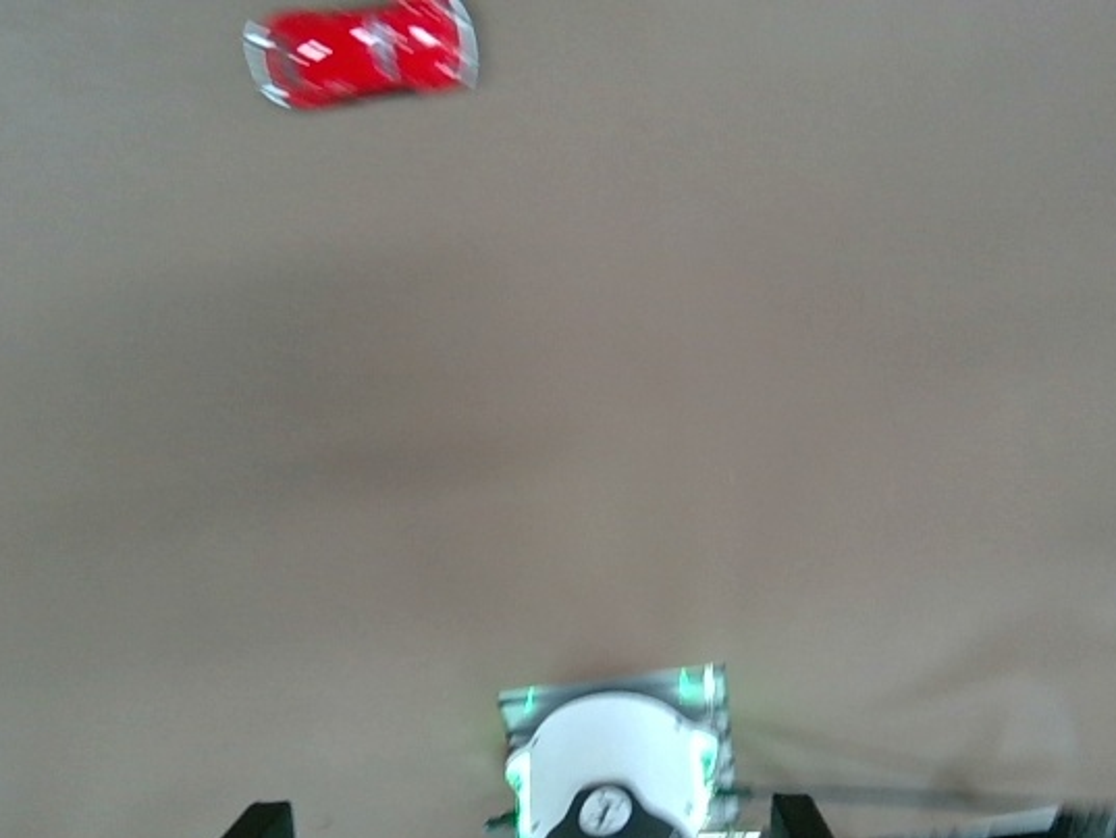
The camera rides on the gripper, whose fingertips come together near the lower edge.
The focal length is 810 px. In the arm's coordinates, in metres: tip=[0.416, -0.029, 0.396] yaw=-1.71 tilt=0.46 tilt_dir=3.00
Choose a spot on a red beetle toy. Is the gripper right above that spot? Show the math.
Red beetle toy: at (312, 61)
Spot straight below the gripper: (568, 279)
Error right in the image ≈ -0.134 m
Error up in the image ≈ 0.123 m
Image right, in the arm's axes = (cos(yaw), sin(yaw)) = (cos(-1.71), sin(-1.71)) = (-0.139, -0.990)
Image up, in the arm's axes = (-sin(yaw), cos(yaw)) = (0.990, -0.139)
Move = error right · image right + error up · image up = -0.134 · (-0.139, -0.990) + 0.123 · (0.990, -0.139) = (0.140, 0.116) m
New position = tip + move = (0.416, -0.029) + (0.140, 0.116) = (0.556, 0.087) m
Length of the move = √(0.140² + 0.116²) = 0.182 m
Lined up (within 0.02 m)? 0.182 ≥ 0.02, so no
